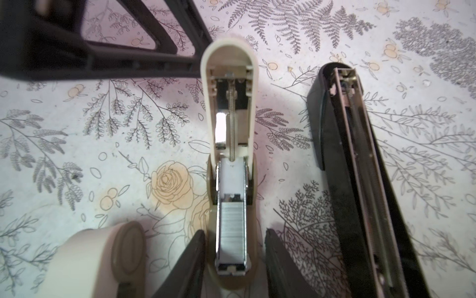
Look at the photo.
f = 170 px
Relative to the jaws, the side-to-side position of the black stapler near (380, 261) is 2.6 in right.
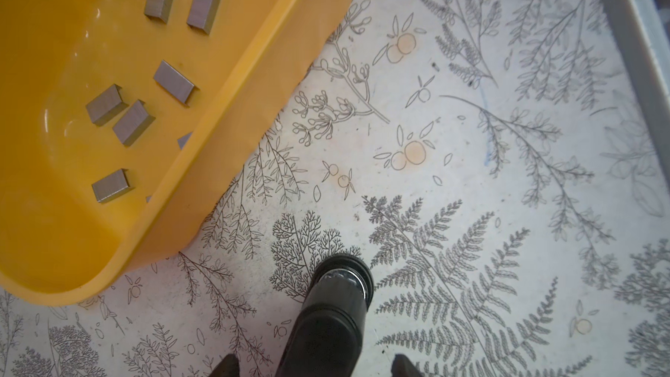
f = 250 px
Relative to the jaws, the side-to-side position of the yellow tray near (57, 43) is 6.5 in left.
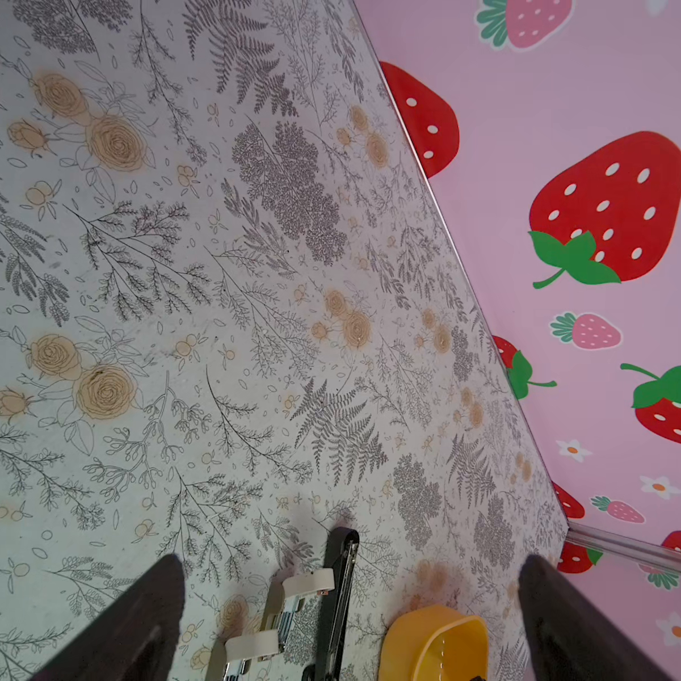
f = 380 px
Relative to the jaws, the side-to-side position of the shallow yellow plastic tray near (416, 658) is 2.9 in right.
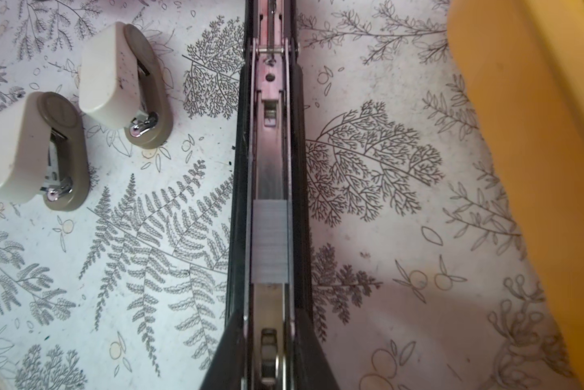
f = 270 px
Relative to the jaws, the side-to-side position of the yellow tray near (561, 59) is 2.4 in right.
